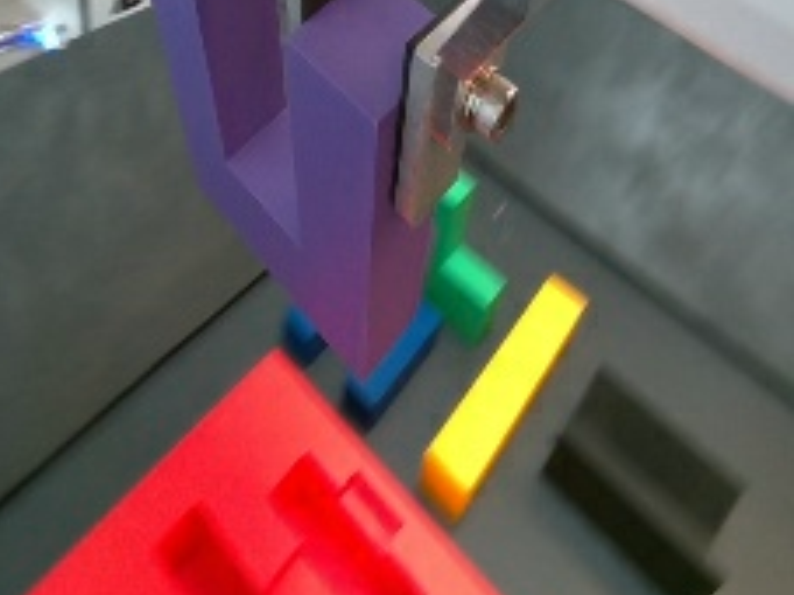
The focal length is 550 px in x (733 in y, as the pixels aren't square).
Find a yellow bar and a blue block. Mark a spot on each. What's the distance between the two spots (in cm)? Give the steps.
Yellow bar: pixel (466, 449), depth ≈ 40.6 cm
Blue block: pixel (376, 393), depth ≈ 43.5 cm
Difference across the image ≈ 7.0 cm
Depth difference = 43.5 − 40.6 = 2.9 cm
Distance = √(difference across the image² + depth difference²) = √(7.0² + 2.9²) = 7.6 cm
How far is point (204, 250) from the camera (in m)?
0.492
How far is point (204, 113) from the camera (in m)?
0.196
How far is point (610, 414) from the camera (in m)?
0.457
